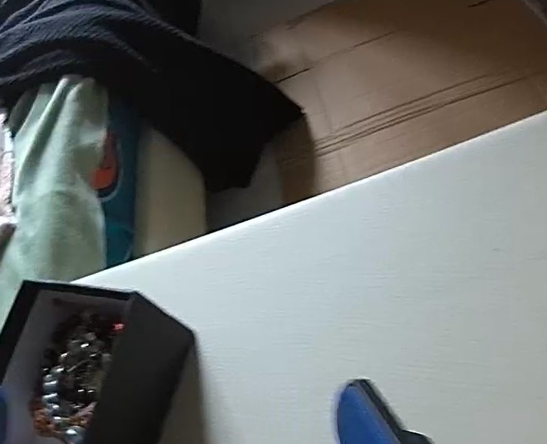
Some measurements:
1. Depth-wise, which is further back, the point at (374, 277) or the point at (462, 57)?
a) the point at (462, 57) b) the point at (374, 277)
a
2. Depth-wise, which is further back, the point at (115, 110) or the point at (111, 322)?
a) the point at (111, 322) b) the point at (115, 110)
b
3. Depth-wise, which is further back, the point at (103, 401) or the point at (93, 308)?
a) the point at (93, 308) b) the point at (103, 401)
a
